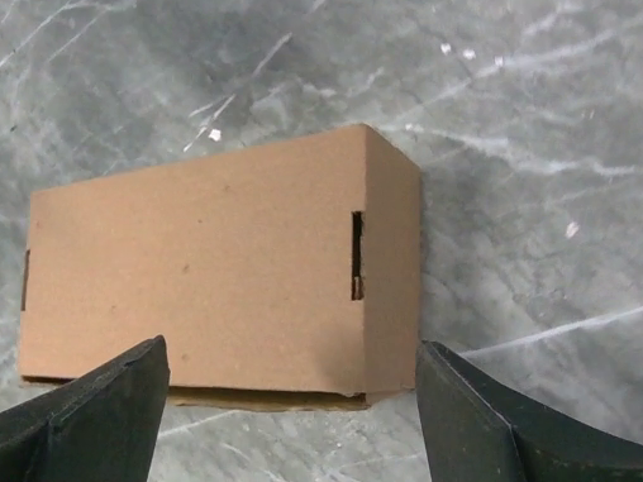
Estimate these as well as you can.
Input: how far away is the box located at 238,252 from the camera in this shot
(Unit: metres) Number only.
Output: 0.206
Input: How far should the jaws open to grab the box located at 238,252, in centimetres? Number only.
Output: 9.9
